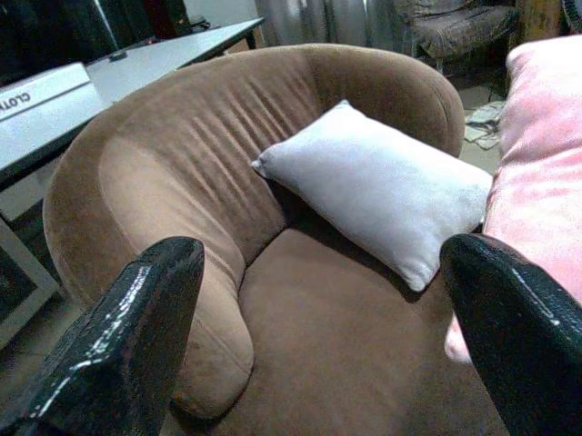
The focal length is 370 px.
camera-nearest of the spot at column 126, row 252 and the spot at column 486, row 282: spot at column 486, row 282
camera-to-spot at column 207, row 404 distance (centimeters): 47.7
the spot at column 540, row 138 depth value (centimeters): 28.5
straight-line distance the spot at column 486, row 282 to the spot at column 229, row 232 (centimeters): 66.2
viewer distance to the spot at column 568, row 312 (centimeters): 6.4
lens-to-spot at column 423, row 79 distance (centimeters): 80.8
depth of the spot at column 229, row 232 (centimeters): 72.2
